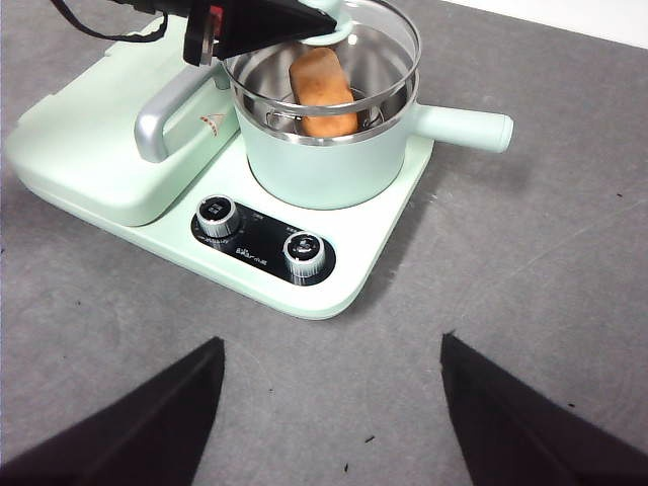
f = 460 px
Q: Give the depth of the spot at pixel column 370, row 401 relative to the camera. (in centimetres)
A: 36.9 cm.
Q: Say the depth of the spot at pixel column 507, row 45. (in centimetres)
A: 63.6 cm.
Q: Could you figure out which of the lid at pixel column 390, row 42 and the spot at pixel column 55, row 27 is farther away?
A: The spot at pixel column 55, row 27.
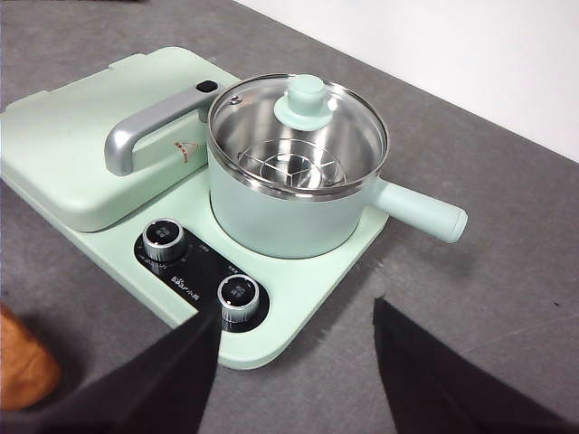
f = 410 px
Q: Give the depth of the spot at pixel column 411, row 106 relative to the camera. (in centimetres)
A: 66.3 cm.
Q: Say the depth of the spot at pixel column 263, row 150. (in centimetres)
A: 40.3 cm.
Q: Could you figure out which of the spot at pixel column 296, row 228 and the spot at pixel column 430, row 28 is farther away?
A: The spot at pixel column 430, row 28.
